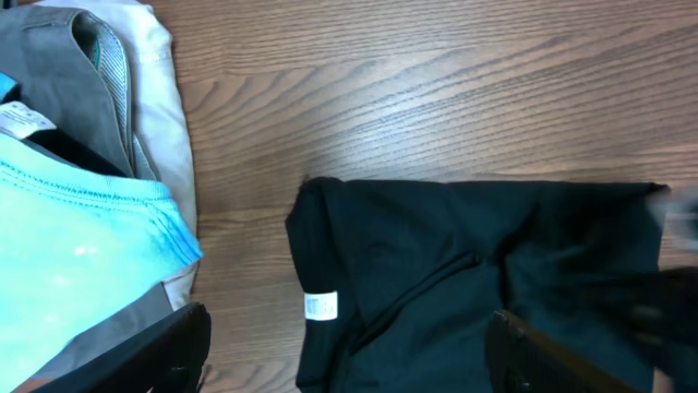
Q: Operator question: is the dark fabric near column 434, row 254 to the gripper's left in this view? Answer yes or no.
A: no
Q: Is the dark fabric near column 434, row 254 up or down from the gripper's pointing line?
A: down
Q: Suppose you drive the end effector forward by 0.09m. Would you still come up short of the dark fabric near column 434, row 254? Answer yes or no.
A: yes
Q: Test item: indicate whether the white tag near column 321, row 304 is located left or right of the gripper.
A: left
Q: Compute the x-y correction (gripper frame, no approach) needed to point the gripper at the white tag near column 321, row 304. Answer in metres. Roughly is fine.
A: left by 0.03m; down by 0.17m
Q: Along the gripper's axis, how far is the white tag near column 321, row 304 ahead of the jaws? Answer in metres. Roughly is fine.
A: about 0.19m
